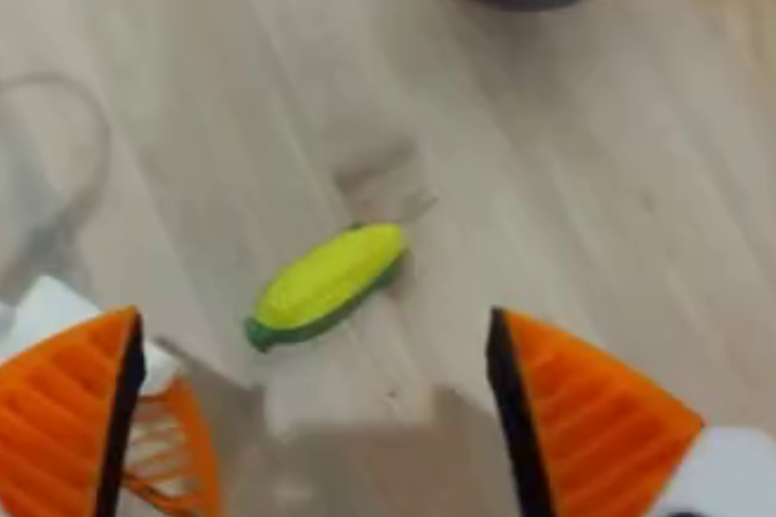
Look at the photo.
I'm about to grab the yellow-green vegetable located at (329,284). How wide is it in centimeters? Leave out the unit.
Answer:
3.6
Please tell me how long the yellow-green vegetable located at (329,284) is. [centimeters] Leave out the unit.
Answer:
9.6
